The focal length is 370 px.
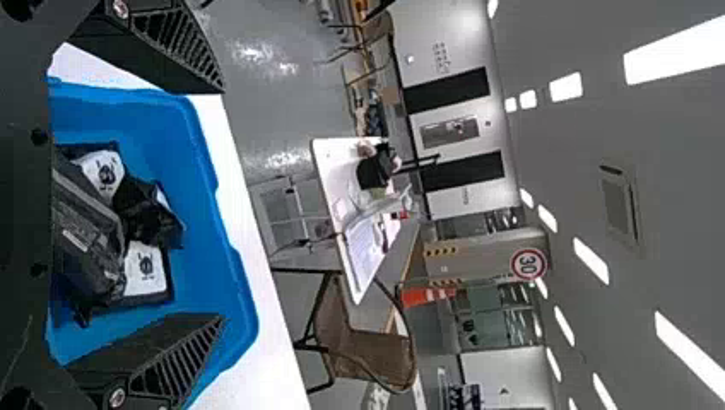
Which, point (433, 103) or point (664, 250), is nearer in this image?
point (664, 250)

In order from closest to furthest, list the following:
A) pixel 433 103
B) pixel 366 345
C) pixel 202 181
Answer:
pixel 202 181, pixel 366 345, pixel 433 103

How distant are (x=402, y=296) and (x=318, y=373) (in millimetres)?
2571

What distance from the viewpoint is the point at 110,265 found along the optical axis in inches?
12.75

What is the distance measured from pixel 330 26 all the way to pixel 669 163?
3539mm

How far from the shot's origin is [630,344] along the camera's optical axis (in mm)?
4327

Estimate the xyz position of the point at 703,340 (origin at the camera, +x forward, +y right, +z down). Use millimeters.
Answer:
(2887, 2678, 1082)

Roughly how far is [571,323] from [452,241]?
273.8 cm

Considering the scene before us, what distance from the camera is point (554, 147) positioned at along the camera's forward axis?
5.93 metres

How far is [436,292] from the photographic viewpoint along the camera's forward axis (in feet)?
16.13

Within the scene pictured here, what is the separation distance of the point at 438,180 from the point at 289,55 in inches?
286.65

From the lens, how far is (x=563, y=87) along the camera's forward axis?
4987mm

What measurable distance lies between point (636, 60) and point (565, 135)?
2.42 m

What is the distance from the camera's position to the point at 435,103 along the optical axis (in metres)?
9.60

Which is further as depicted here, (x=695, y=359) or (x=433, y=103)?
(x=433, y=103)

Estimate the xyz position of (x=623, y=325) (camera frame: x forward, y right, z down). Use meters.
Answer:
(4.442, 3.156, 1.481)

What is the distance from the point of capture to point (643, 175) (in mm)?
3289

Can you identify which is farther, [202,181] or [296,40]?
[296,40]

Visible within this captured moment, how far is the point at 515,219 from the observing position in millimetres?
9482

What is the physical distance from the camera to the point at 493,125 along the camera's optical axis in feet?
30.68

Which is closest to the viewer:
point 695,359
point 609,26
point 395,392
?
point 395,392

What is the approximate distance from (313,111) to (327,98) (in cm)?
50.5

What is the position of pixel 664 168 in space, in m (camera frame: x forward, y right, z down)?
(2.947, 2.425, -0.286)
